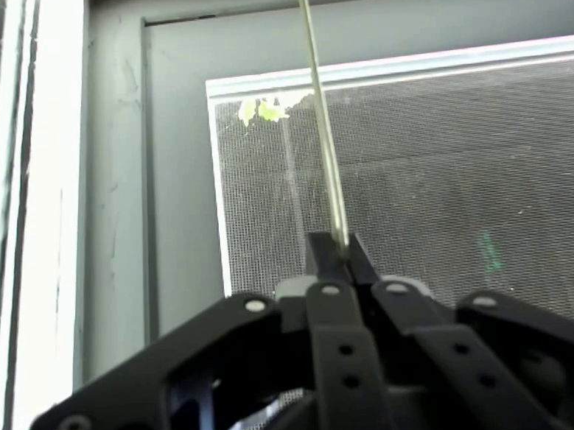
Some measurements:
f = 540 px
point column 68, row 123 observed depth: 23.1 cm
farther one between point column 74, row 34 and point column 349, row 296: point column 74, row 34
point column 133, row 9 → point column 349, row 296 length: 21.4 cm
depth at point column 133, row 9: 27.3 cm
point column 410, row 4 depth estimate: 28.1 cm
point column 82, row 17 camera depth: 25.8 cm
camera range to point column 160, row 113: 26.2 cm
